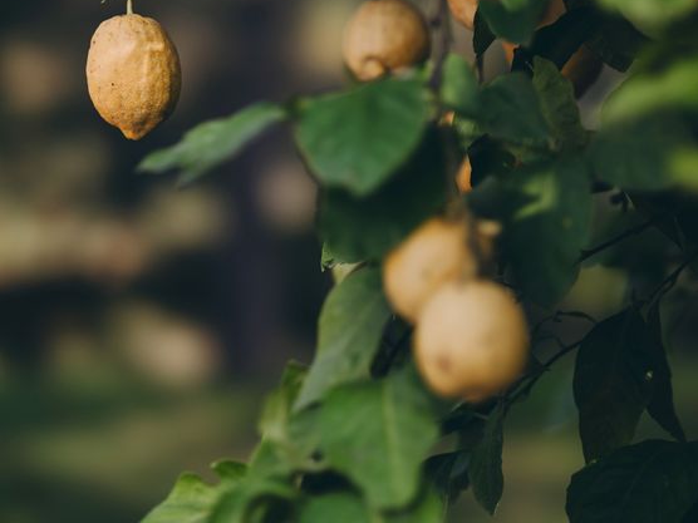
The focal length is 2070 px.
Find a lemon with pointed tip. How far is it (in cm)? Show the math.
Position in the image: (133, 74)
Edges: (127, 14), (141, 137)
Span in pixels = √((141 - 127)² + (137 - 14)²) = 124 px
Physical span ≈ 8.4 cm
Depth = focal length × physical span / span in pixels = 2070 × 8.4 / 124 = 140.2 cm
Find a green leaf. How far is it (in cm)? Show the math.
Position in the image: (613, 383)
Edges: (599, 457), (625, 310)
Span in pixels = √((625 - 599)² + (457 - 310)²) = 149 px
Physical span ≈ 10.4 cm
Depth = focal length × physical span / span in pixels = 2070 × 10.4 / 149 = 144.5 cm
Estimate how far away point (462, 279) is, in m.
1.053
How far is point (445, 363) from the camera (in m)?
1.043
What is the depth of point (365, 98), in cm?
105.7
